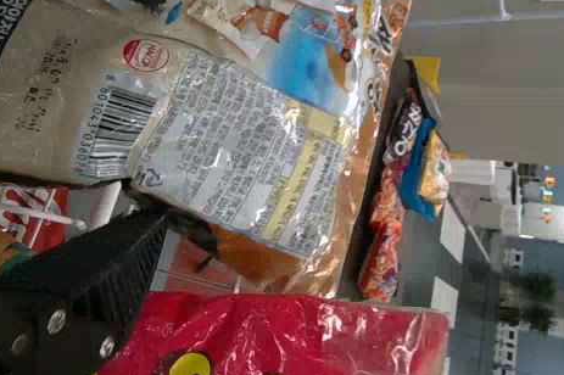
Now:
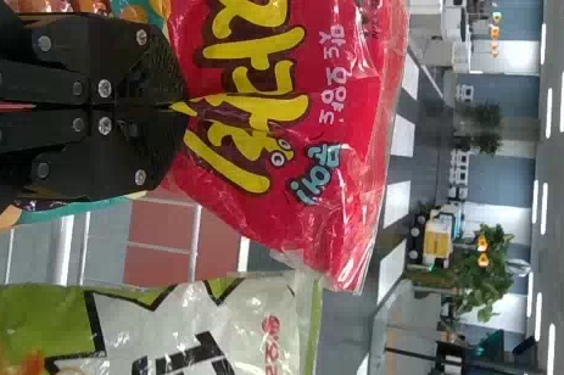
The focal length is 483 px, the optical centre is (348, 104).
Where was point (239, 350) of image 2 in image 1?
out of view
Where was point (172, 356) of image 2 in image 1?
out of view
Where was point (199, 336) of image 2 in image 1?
out of view
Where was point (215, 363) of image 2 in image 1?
out of view
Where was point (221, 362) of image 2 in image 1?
out of view
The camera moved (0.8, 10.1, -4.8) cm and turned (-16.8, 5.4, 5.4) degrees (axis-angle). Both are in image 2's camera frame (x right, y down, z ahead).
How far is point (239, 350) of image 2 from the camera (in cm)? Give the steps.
Match in image 1: out of view, so can't triangulate
Depth ≈ 24.1 cm
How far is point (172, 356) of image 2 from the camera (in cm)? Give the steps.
Match in image 1: out of view, so can't triangulate
Depth ≈ 22.6 cm
